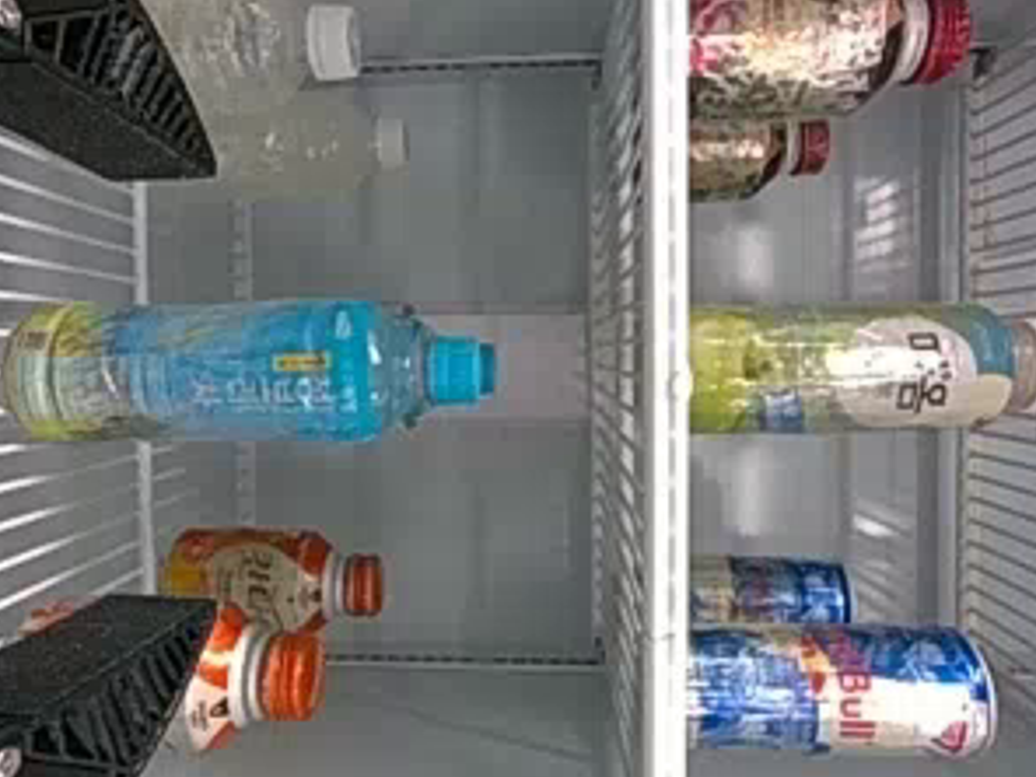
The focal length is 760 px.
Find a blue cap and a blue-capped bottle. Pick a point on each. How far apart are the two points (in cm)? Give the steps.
Blue cap: at (456, 355), depth: about 33.5 cm
Blue-capped bottle: at (281, 369), depth: about 32.2 cm
Gap across the image: about 7.4 cm
Depth gap = 33.5 - 32.2 = 1.3 cm
Distance = sqrt(gap across the image^2 + depth gap^2) = sqrt(7.4^2 + 1.3^2) = 7.5 cm
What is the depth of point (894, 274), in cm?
60.1
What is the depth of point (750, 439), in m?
0.614
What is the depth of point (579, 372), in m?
0.603
